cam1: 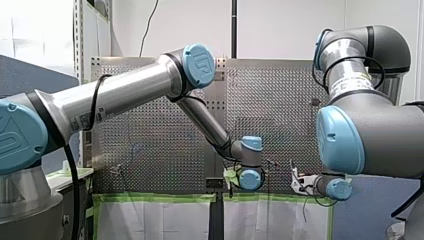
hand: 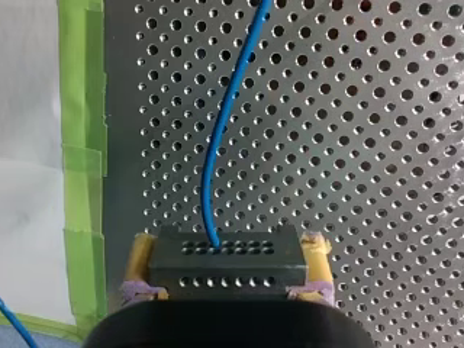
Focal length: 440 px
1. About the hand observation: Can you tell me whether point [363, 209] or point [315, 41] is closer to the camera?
point [315, 41]
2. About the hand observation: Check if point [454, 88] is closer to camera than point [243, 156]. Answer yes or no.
yes
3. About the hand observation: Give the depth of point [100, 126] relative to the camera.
15.2 in
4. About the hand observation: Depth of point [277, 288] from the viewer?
3.7 in
